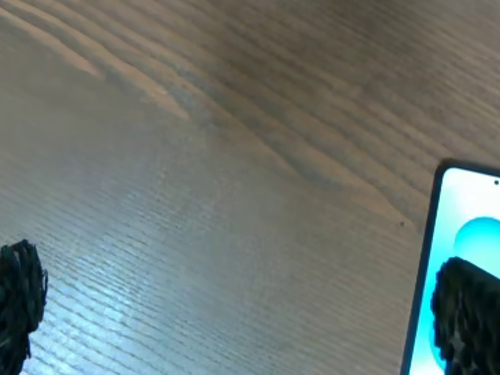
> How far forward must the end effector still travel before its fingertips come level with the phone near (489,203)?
About 16.4cm.
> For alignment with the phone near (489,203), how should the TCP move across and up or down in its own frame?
It's 16.2cm to the right and 9.6cm down.
